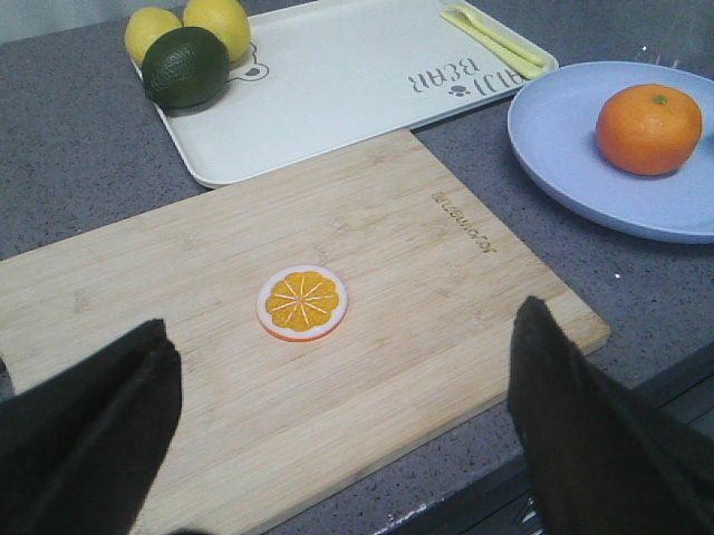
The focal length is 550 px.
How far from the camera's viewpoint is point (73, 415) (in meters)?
0.075

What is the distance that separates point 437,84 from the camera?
0.551 m

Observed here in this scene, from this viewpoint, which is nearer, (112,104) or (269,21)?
(112,104)

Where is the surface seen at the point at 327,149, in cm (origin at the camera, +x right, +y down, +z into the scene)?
(-2.7, -8.1, 47.8)

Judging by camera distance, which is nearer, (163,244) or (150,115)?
(163,244)

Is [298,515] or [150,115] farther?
[150,115]

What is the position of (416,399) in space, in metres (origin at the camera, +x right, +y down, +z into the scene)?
(0.033, 0.087, 0.304)

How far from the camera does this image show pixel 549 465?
0.094 m

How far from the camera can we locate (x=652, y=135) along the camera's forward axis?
0.408 m

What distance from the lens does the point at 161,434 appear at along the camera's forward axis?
10.0cm

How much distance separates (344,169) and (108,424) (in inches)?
14.56

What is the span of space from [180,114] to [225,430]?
332mm

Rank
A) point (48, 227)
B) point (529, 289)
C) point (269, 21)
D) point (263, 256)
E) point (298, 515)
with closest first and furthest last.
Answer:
point (298, 515) → point (529, 289) → point (263, 256) → point (48, 227) → point (269, 21)

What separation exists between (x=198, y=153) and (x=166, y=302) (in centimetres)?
17.3

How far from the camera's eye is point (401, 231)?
1.287 ft

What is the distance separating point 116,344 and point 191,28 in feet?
1.555

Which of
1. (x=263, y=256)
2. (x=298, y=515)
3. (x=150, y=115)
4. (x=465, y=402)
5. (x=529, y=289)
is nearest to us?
(x=298, y=515)

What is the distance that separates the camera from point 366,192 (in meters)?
0.422

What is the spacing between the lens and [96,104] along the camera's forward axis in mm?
533

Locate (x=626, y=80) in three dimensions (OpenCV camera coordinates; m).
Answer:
(0.249, -0.150, 0.511)

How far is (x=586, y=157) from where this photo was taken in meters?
0.456

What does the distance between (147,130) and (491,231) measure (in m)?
0.321

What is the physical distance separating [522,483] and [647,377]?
0.315 feet
